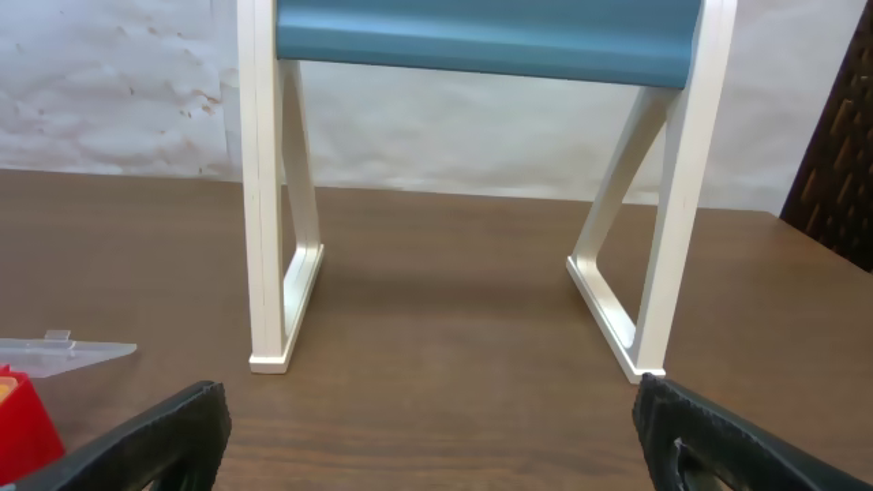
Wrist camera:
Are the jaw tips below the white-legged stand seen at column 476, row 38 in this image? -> Yes
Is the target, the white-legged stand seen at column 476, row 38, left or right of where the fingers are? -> Right
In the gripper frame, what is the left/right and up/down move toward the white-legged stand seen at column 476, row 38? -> 0.9 inches right; 2.3 inches up
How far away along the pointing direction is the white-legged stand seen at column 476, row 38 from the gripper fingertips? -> 9.1 inches
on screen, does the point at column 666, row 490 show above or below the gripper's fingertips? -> Below
